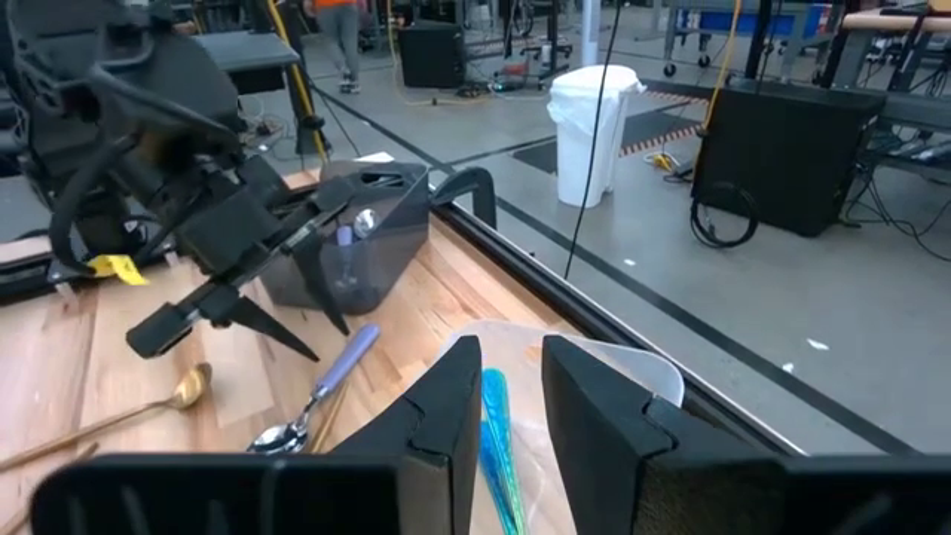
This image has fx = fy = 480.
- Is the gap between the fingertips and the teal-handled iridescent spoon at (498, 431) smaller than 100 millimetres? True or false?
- False
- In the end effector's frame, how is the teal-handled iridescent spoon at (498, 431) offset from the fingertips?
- 4 millimetres right; 143 millimetres down; 148 millimetres forward
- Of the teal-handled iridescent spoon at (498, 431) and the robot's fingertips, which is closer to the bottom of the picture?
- The teal-handled iridescent spoon at (498, 431)
